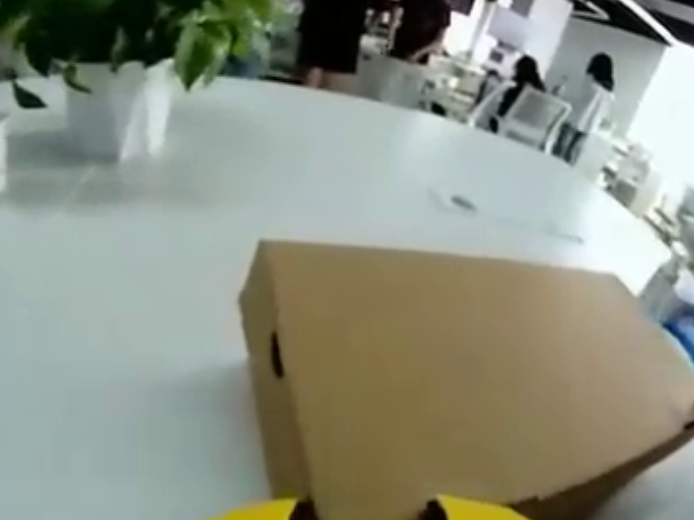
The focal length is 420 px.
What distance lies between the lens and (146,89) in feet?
1.37

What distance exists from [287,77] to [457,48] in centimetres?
256.1

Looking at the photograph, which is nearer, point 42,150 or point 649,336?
point 649,336

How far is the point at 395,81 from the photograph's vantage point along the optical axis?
9.064 feet

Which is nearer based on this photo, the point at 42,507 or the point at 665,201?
the point at 42,507

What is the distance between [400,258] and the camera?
207mm

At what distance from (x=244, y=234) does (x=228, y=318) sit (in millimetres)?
115

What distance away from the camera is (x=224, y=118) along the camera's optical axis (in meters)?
0.66

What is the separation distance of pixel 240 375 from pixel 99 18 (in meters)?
0.38

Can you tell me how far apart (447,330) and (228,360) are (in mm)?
150

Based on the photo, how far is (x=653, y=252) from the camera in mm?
748

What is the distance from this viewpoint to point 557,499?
131 millimetres

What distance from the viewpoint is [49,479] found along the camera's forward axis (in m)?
0.15

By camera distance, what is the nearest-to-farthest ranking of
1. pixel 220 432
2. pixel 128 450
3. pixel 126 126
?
pixel 128 450
pixel 220 432
pixel 126 126

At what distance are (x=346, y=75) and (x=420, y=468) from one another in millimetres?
2942

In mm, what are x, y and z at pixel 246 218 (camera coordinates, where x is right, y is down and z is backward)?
(-100, -42, -403)

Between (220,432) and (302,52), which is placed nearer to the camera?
(220,432)

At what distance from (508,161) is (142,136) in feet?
2.53

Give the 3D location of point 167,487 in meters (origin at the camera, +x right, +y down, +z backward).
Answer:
(-0.095, 0.112, -0.175)

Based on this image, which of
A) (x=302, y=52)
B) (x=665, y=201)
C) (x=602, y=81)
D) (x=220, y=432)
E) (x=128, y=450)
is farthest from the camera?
(x=665, y=201)

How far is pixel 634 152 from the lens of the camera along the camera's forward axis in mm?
3871

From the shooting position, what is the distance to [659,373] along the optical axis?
0.663ft

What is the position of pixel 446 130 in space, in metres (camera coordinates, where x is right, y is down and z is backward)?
(0.239, -0.326, -0.978)
